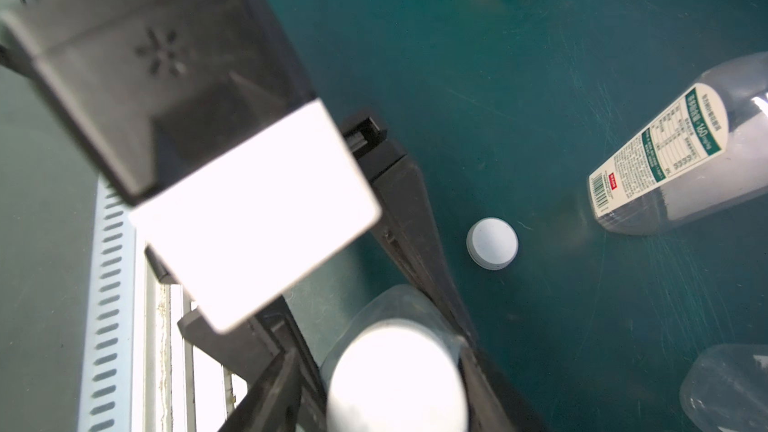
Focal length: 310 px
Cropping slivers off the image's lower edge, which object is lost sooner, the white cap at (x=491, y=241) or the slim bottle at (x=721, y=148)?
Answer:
the white cap
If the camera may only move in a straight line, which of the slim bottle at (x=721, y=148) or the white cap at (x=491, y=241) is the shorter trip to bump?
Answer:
the slim bottle
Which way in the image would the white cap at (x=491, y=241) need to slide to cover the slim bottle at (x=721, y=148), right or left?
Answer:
right
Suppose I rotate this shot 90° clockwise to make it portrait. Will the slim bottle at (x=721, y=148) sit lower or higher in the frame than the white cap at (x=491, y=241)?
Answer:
lower
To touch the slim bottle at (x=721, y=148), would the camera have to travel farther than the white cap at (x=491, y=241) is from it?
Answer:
no
